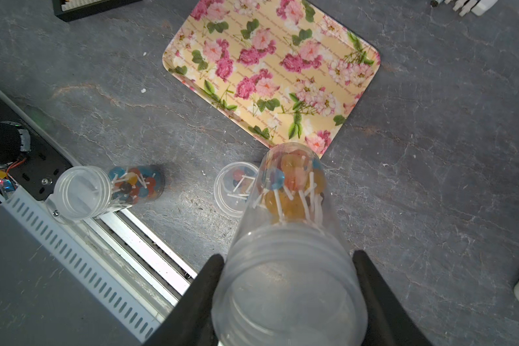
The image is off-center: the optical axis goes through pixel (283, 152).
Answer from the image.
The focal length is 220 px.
Estimate the offset from the camera to the lid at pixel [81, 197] in millimetres, expressed along x right, y down, z forward.
-219, 51, 239
